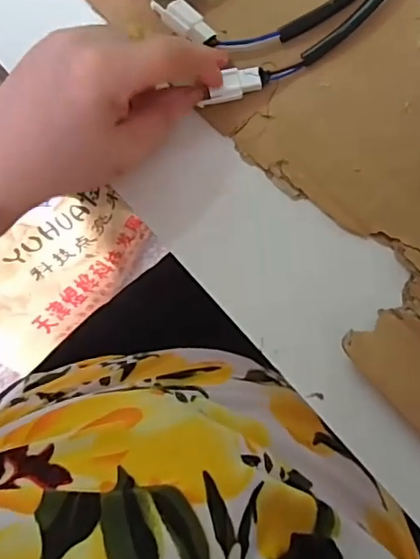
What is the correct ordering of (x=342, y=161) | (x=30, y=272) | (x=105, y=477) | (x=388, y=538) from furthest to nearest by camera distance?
1. (x=30, y=272)
2. (x=388, y=538)
3. (x=342, y=161)
4. (x=105, y=477)

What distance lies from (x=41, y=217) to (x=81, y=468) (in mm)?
710

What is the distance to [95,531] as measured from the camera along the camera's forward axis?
192mm

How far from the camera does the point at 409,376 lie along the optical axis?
0.869 feet

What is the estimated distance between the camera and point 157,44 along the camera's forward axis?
0.228m

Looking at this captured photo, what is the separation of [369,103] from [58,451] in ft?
0.728

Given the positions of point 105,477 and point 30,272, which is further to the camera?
point 30,272

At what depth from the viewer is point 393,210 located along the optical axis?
0.272 meters

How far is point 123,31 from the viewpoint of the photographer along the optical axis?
236mm

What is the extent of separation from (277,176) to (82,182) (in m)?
0.103

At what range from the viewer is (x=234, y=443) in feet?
0.778

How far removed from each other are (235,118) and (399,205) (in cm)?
10.4

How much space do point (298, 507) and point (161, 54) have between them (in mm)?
206

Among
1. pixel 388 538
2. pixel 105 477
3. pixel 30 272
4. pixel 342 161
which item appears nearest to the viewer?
pixel 105 477

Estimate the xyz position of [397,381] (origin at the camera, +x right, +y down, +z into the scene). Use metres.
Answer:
(0.093, 0.047, 0.265)

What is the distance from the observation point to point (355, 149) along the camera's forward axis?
0.276 metres

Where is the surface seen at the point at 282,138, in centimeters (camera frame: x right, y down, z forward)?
(4.1, -8.0, 28.3)

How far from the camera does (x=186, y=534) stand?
196 mm

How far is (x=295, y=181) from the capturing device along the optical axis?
28.1cm

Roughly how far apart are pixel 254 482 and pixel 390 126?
18.6 centimetres

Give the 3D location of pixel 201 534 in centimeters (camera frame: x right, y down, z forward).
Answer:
(-0.1, 8.0, 19.9)

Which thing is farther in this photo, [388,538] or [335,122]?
[388,538]

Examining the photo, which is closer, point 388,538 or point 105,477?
point 105,477
